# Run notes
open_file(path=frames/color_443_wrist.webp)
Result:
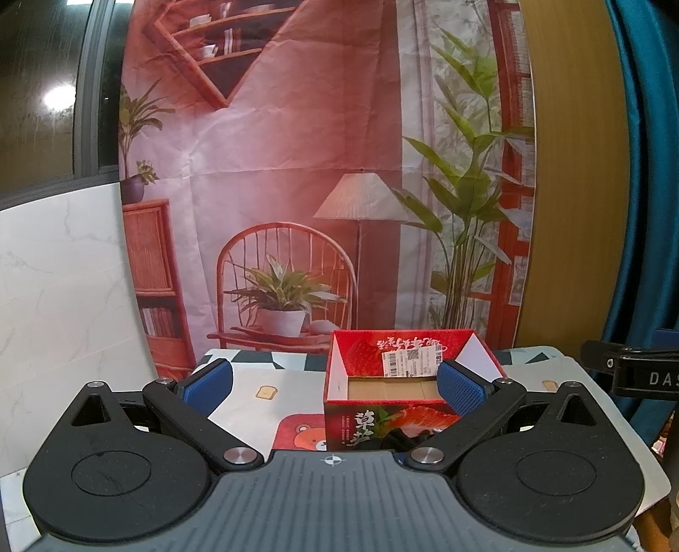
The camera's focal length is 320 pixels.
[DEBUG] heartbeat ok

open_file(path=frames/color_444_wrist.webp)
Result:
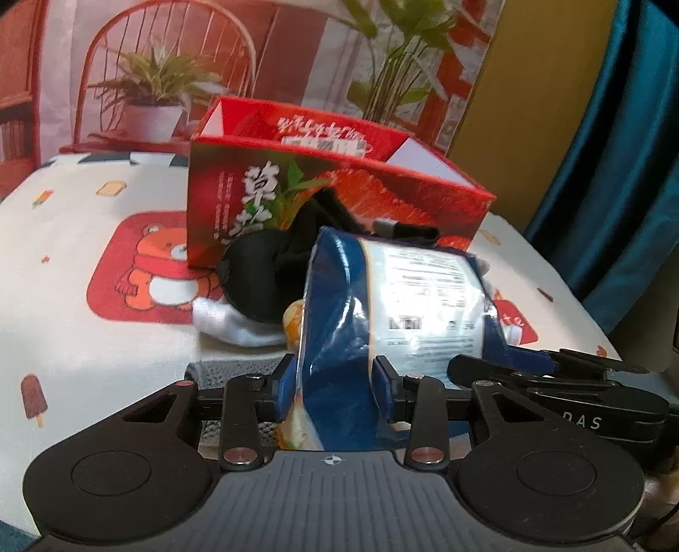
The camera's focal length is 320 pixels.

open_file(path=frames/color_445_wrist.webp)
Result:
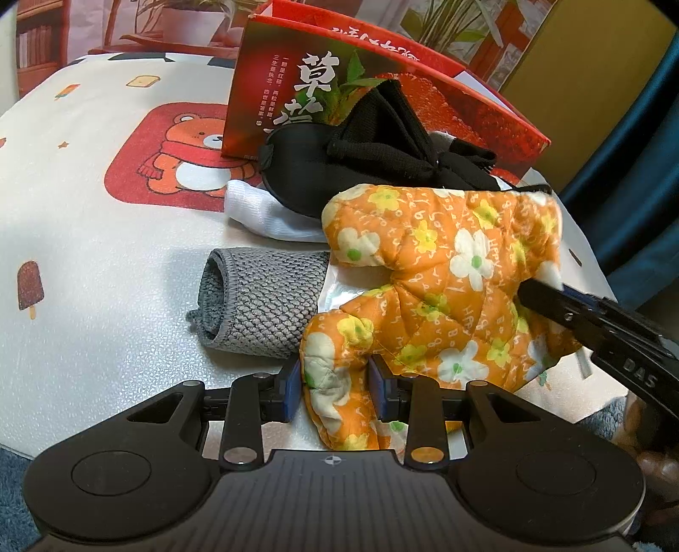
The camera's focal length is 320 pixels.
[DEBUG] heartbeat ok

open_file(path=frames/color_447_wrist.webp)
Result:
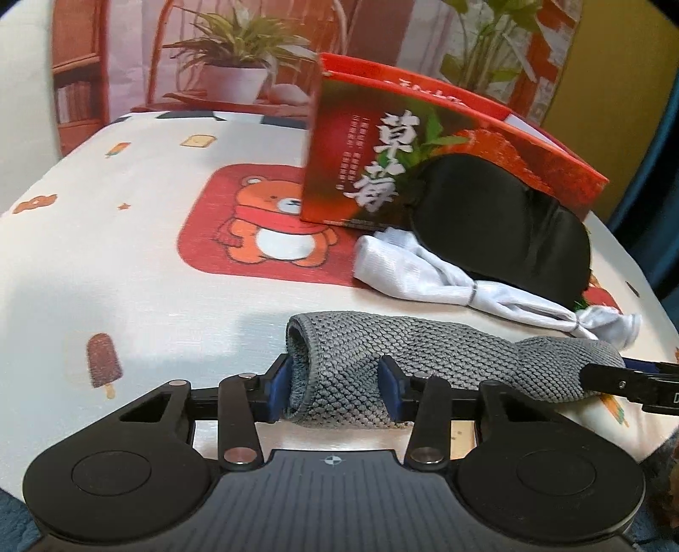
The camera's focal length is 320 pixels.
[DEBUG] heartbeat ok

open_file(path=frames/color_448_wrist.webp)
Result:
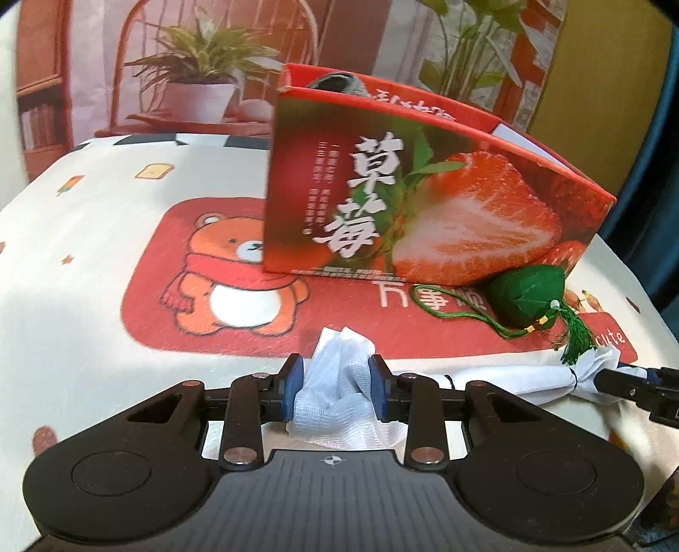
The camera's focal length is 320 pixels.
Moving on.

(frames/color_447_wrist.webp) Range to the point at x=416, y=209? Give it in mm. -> about 230 millimetres
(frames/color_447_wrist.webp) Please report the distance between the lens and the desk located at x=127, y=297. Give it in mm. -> about 181 millimetres
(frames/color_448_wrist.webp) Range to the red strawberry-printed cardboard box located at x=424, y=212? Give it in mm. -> about 204 millimetres
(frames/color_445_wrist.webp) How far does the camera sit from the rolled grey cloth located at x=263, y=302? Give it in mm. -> about 144 millimetres
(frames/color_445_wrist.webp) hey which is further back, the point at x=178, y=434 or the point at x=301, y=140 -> the point at x=301, y=140
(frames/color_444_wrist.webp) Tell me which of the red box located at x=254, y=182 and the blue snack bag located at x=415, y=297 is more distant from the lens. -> the red box
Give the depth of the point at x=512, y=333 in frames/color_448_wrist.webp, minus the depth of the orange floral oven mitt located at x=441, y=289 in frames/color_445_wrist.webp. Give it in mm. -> 72 millimetres
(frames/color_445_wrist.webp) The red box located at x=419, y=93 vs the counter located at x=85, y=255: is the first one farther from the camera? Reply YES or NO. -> YES
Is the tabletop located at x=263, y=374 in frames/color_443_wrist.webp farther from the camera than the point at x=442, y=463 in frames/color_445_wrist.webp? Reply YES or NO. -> YES
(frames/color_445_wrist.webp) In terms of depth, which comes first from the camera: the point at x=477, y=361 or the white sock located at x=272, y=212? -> the point at x=477, y=361
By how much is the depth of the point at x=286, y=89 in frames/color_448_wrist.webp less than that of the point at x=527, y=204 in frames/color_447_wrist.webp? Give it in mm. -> 83 millimetres
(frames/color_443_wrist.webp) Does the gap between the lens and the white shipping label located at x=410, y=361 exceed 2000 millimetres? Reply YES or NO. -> NO
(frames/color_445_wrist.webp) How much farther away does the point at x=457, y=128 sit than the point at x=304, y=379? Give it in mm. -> about 110 millimetres
